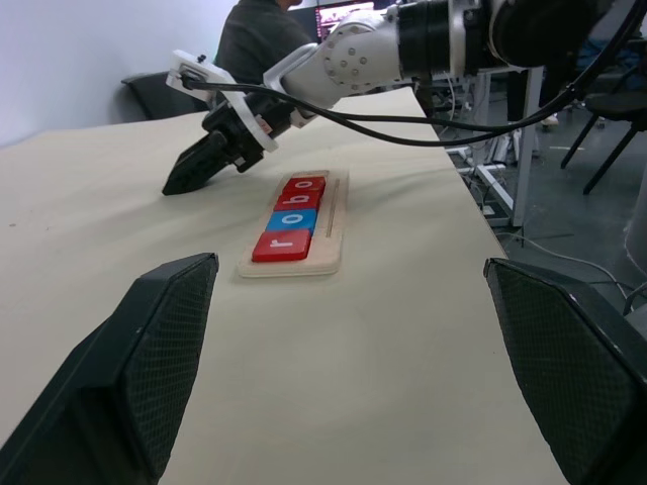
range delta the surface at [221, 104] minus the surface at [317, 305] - 5.4 inches.
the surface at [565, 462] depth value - 2.8 inches.
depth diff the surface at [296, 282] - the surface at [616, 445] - 7.0 inches.
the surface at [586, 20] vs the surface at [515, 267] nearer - The surface at [515, 267].
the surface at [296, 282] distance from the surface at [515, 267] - 6.2 inches.
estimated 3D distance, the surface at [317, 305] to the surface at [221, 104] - 8.9 inches.
